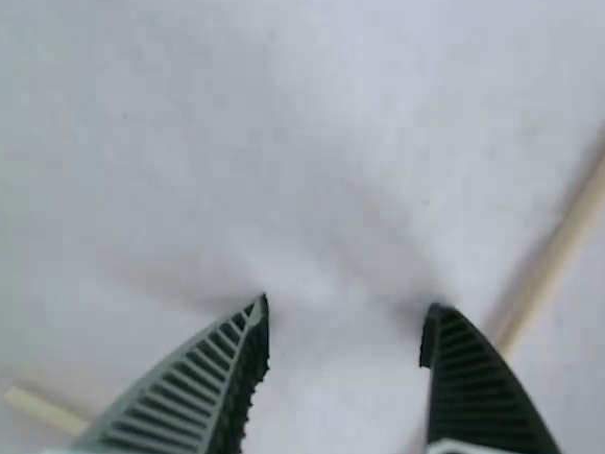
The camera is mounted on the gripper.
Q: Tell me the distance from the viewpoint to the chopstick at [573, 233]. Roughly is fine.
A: approx. 13 cm
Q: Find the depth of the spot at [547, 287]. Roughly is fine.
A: approx. 14 cm
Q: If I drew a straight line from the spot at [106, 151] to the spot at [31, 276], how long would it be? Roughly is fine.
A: approx. 5 cm
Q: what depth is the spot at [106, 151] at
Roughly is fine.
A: approx. 12 cm
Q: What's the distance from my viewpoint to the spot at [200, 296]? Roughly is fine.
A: approx. 14 cm
